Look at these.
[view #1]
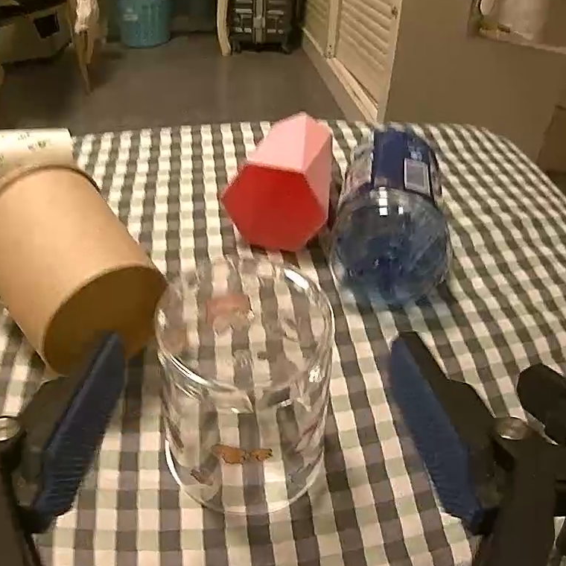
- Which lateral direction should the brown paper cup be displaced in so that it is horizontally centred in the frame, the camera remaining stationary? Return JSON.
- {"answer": "right"}
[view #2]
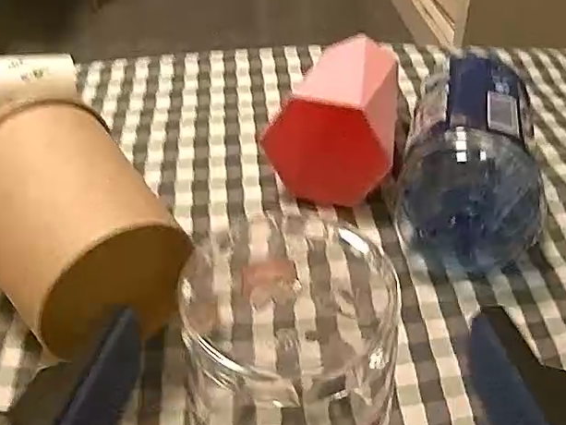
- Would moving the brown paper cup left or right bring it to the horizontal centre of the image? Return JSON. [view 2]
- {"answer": "right"}
